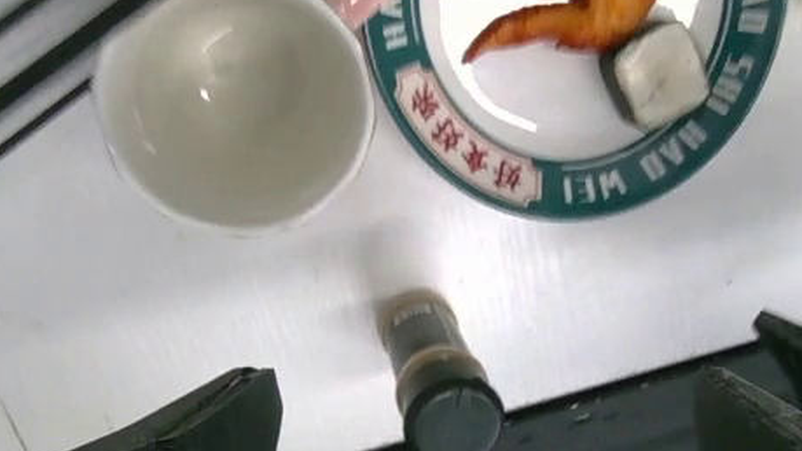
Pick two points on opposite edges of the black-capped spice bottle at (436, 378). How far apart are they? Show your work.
Real span ≈ 3.7 cm
Endpoints: (397, 400), (475, 358)
Apparent span = √((475 - 397)² + (400 - 358)²) = 89 px
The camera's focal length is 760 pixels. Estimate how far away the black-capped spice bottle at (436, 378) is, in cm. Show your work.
Distance = focal length · real span / apparent span = 760 · 3.7 / 89 = 31.6 cm
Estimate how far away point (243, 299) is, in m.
0.369
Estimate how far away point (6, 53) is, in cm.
30.8
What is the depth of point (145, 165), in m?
0.235
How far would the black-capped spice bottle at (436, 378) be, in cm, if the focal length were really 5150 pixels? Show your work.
Distance = focal length · real span / apparent span = 5150 · 3.7 / 89 = 214.1 cm
